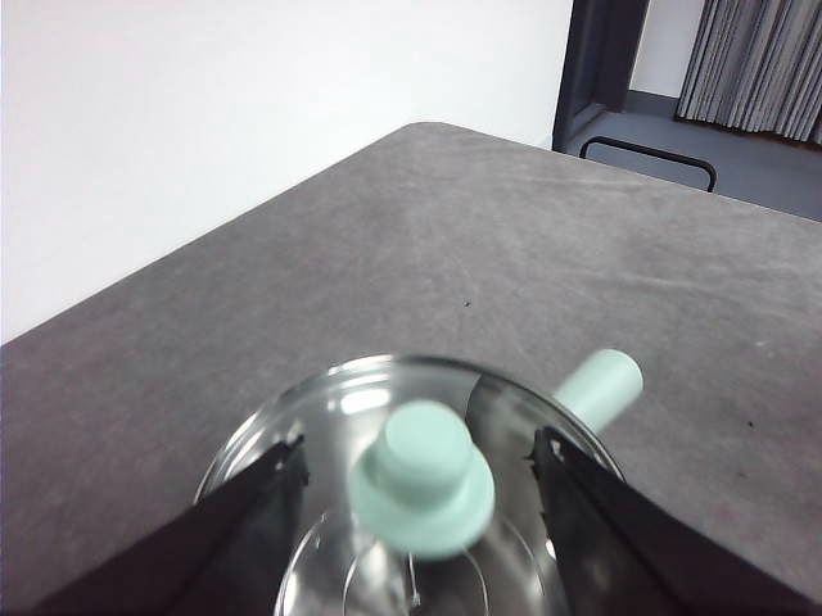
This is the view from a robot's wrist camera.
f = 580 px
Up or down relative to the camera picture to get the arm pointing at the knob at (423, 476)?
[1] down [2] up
1
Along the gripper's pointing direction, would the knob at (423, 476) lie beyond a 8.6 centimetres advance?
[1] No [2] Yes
1
